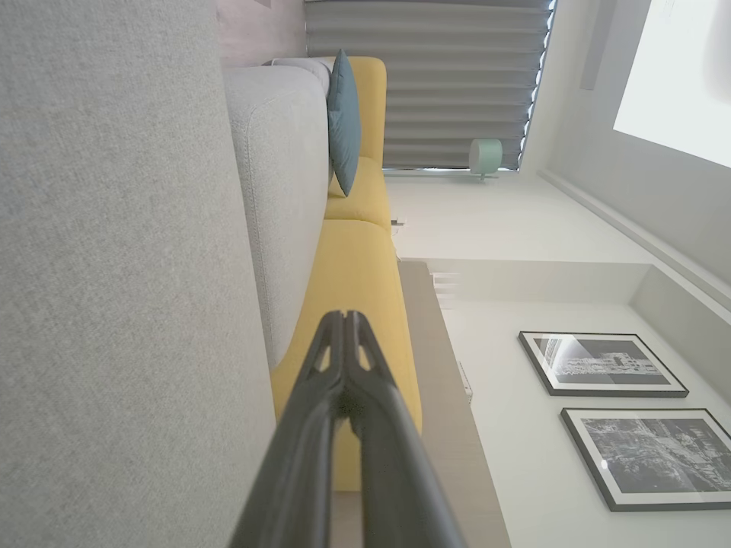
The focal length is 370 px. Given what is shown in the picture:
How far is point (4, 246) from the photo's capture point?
12.5cm

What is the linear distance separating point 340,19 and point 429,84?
954 mm

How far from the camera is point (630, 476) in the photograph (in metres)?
1.264

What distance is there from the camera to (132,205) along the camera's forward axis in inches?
7.81

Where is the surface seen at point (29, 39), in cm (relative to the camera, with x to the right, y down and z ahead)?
(-13.0, -9.2, 13.3)

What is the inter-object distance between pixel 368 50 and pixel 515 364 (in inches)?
116.93

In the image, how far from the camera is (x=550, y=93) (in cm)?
344.0

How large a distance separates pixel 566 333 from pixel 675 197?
116.0cm

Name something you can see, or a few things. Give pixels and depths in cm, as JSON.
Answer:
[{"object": "grey pleated curtain", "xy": [448, 75], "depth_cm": 346.2}, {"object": "bright light panel", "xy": [730, 75], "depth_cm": 193.5}, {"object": "blue pillow", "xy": [343, 121], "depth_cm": 163.4}]

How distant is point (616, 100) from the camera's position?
285.2 cm

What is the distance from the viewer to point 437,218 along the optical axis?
269.6 centimetres

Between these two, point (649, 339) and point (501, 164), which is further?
point (501, 164)

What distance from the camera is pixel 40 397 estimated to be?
0.458 feet

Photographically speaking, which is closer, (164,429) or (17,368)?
(17,368)

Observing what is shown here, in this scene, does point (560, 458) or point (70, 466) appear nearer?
point (70, 466)

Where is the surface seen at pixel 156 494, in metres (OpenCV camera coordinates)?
(-0.133, 0.141, 0.219)

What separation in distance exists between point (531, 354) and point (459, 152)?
2528 millimetres

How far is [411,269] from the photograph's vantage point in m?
2.029
